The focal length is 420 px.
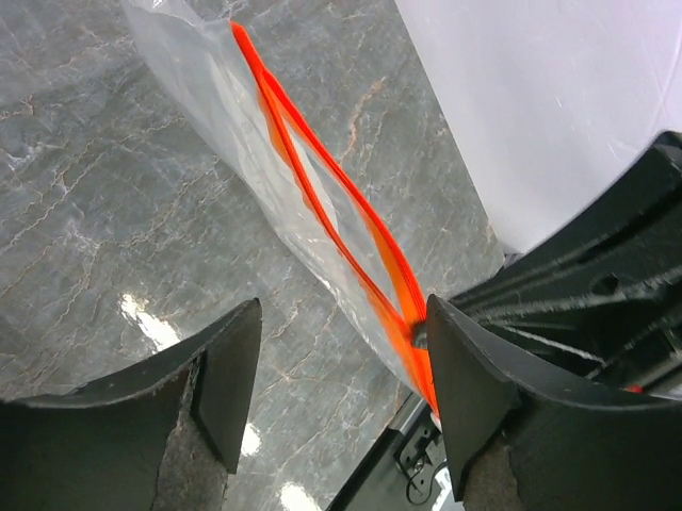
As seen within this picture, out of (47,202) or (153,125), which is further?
(153,125)

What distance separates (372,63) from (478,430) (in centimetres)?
50.1

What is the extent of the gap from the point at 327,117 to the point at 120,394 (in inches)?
16.71

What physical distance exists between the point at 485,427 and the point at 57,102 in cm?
34.9

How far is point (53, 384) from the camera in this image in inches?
11.12

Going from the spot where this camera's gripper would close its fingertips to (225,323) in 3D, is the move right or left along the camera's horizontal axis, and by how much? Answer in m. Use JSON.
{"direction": "left", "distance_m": 0.033}

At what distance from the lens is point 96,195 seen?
1.009 ft

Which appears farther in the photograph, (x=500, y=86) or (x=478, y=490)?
(x=500, y=86)

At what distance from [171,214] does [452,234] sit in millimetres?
379

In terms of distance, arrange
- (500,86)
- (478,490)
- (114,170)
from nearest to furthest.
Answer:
(478,490) < (114,170) < (500,86)

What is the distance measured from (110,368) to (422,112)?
470 millimetres

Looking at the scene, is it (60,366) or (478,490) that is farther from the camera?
(60,366)

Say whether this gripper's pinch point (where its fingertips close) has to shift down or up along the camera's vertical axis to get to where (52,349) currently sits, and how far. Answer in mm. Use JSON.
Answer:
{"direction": "down", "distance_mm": 45}

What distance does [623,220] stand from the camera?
0.15 metres

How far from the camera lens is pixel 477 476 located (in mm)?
91

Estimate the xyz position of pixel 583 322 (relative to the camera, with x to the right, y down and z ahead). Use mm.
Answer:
(100, 28, 176)

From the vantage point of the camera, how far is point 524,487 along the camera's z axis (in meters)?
0.07

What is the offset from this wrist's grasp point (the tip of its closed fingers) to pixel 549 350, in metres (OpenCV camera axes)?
(0.093, 0.024, 0.039)

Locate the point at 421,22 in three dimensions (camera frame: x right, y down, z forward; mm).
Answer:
(103, -325, 575)

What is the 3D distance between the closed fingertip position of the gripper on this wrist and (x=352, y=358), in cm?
31.6

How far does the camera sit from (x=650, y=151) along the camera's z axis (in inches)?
6.01

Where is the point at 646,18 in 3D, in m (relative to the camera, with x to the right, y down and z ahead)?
(0.319, -0.255, 0.442)

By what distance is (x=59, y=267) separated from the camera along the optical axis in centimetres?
29.0

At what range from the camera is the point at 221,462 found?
103 millimetres

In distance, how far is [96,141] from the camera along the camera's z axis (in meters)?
0.31

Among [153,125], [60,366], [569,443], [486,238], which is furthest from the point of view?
[486,238]

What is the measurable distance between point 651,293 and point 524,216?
1.777 ft
